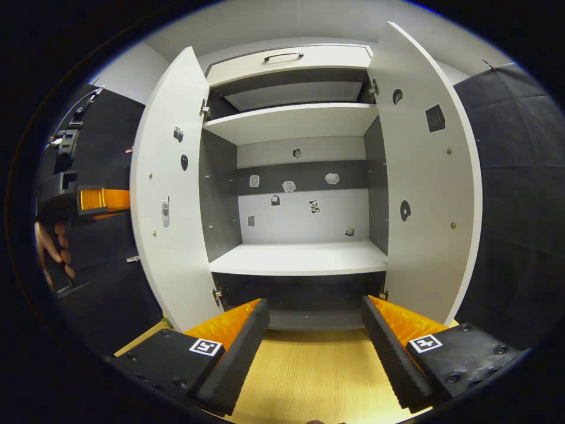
Of the pair pixel (186,158) and pixel (399,337), the one farther out is pixel (186,158).
From the camera's viewpoint, the closer of pixel (268,100) and pixel (271,268) is pixel (271,268).
As the crow flies, pixel (368,201) to pixel (229,238) is 50.5 cm.
Measured from the camera, pixel (335,166) is 62.2 cm away.
The distance from the camera to pixel (368,201) is 61.0 cm.
The z-distance from the camera to pixel (229,238) is 62.1 cm.
The estimated distance from pixel (268,100) to pixel (399,337) is 78.7 cm.
